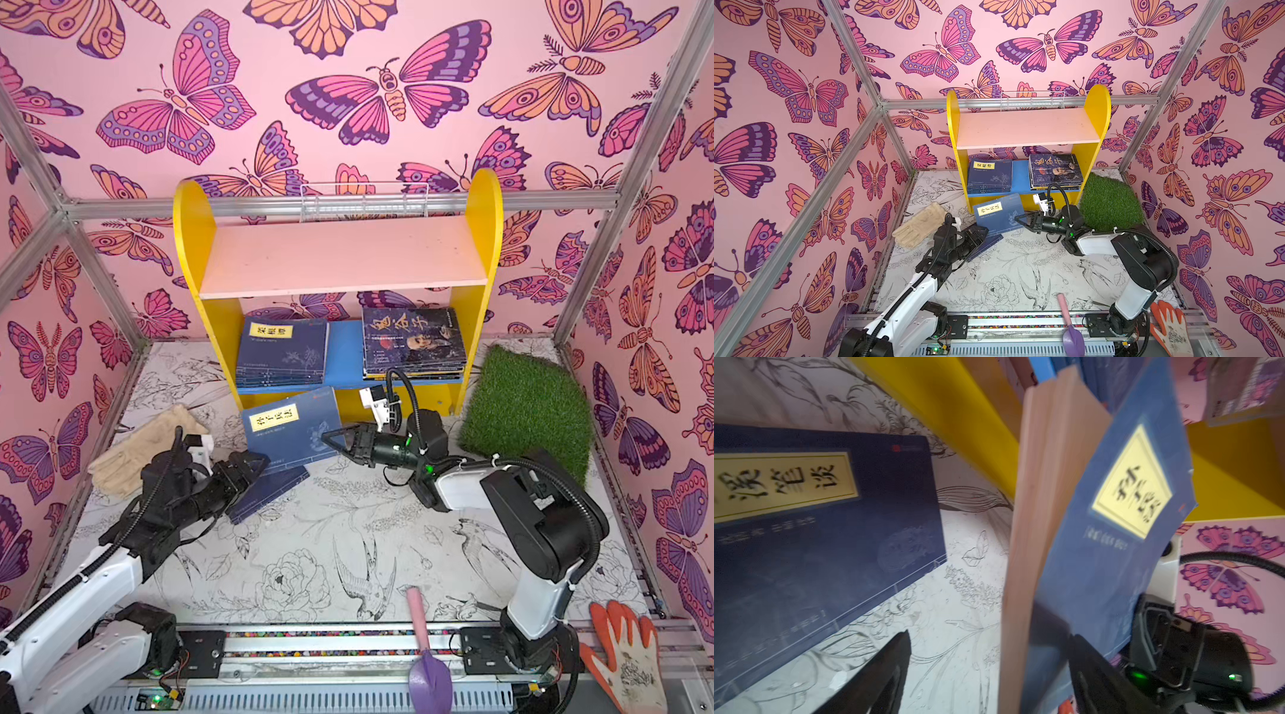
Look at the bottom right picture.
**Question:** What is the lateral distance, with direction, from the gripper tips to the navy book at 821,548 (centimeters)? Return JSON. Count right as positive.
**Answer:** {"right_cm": -11.2}

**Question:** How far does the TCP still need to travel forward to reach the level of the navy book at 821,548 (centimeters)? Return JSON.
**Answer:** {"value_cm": 5.8}

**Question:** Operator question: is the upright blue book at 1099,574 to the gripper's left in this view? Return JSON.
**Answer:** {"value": false}

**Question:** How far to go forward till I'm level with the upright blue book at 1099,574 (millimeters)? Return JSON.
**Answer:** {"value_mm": 19}

